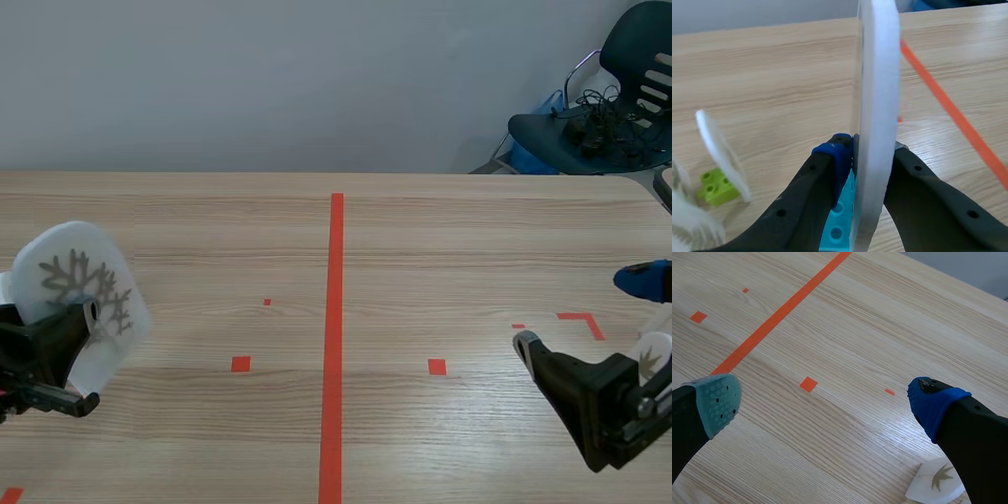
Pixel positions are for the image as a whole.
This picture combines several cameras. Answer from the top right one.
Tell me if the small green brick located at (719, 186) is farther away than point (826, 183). yes
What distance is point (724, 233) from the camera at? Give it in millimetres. It's roughly 212 mm from the lens.
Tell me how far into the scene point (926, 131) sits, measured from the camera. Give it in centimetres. The depth is 30 cm.
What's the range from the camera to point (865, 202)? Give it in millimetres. It's 94 mm away.
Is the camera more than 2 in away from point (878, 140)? yes
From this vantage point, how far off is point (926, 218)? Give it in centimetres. Point (926, 218) sits about 10 cm away.
